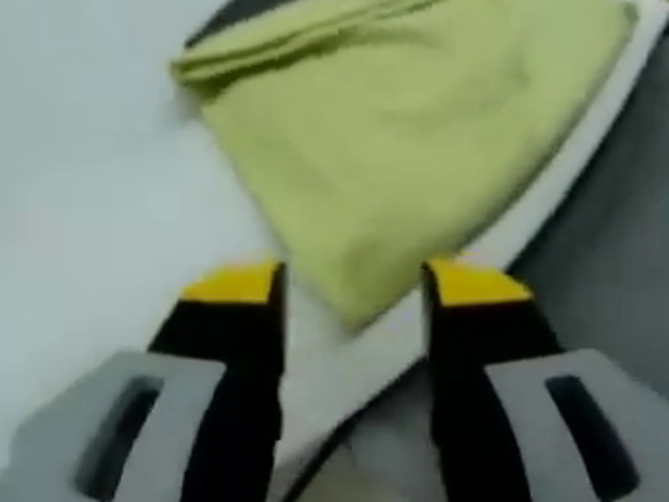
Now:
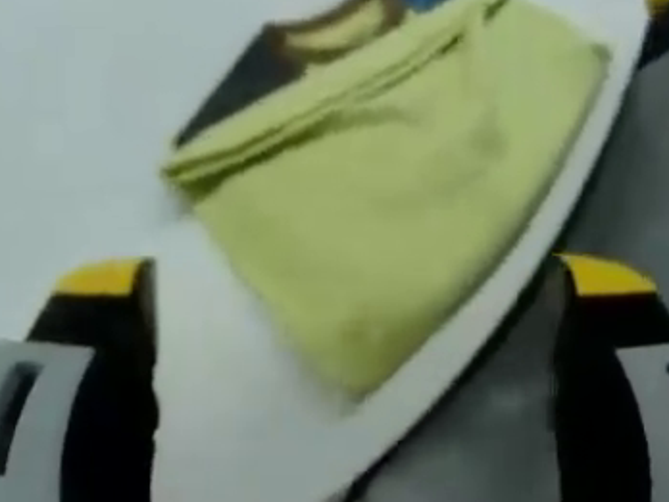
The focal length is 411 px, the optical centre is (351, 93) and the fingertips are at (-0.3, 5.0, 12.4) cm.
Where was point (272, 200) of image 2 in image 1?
[282, 107]
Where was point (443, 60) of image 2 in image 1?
out of view
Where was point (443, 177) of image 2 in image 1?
[461, 103]
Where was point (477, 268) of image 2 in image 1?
[495, 199]
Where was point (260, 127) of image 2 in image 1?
[275, 33]
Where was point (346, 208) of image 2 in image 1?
[358, 122]
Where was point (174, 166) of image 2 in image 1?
[184, 62]
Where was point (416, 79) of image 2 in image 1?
[439, 6]
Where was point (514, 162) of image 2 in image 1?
[536, 98]
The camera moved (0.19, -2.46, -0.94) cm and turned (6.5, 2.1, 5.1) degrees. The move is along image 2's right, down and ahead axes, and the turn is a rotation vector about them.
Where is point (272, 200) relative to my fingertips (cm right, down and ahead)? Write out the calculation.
Match in image 1: (282, 107)
Lens distortion: too large to triangulate
Depth ≈ 22.1 cm
Right of the camera ≈ -4.4 cm
Down from the camera ≈ 6.0 cm
From the fingertips = (right, down, depth) - fingertips = (-4.4, 6.0, 22.1) - (-0.3, 5.0, 12.4) = (-4.1, 1.0, 9.7) cm
Is that point where the fingertips would close? no
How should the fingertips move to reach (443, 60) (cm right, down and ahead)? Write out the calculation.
Match in image 1: out of view, so can't triangulate
Depth ≈ 31.5 cm
Right of the camera ≈ 7.2 cm
Down from the camera ≈ -2.6 cm
From the fingertips = (right, down, depth) - fingertips = (7.2, -2.6, 31.5) - (-0.3, 5.0, 12.4) = (7.5, -7.6, 19.1) cm
Is that point where the fingertips would close? no
